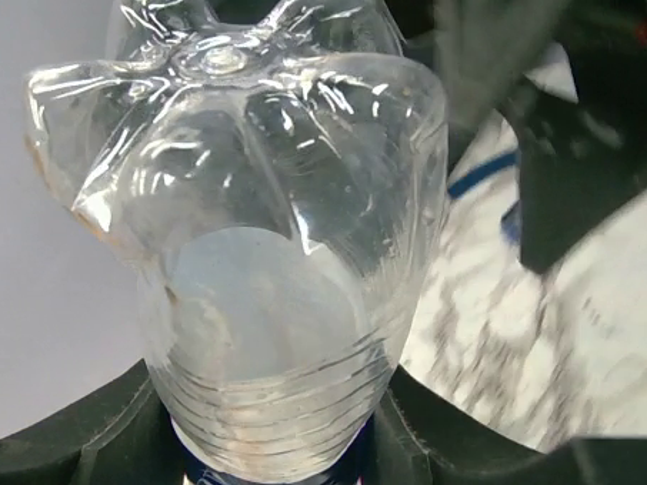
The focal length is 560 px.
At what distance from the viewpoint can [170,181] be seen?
82 millimetres

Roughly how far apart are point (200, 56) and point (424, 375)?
457 mm

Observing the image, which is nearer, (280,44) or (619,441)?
(619,441)

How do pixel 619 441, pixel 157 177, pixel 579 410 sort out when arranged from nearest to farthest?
1. pixel 619 441
2. pixel 157 177
3. pixel 579 410

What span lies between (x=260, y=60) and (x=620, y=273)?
0.449 meters

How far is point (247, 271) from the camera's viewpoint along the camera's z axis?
0.270 ft

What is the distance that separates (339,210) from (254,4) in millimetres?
475

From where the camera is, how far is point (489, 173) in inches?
25.93

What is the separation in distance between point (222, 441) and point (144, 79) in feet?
0.208

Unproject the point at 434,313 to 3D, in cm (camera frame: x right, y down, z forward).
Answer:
(11.0, 7.1, 56.1)

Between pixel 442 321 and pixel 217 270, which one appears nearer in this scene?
pixel 217 270

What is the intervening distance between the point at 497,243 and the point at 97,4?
1.796 ft

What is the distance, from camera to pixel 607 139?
0.235 metres

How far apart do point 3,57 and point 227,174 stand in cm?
66.2

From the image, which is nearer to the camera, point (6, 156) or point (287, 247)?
point (287, 247)

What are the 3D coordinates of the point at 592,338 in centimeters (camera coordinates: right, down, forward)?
(20.7, 7.5, 43.5)

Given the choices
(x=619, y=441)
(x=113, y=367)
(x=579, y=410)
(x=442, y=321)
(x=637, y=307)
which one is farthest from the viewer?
(x=113, y=367)

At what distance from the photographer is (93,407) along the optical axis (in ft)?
0.298

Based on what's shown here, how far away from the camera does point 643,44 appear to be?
20.6 cm

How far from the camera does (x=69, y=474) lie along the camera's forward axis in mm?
64

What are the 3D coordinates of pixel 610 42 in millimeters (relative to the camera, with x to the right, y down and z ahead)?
(106, -74, 215)

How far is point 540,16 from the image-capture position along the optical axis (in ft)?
0.511

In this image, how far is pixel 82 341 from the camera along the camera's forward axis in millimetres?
655
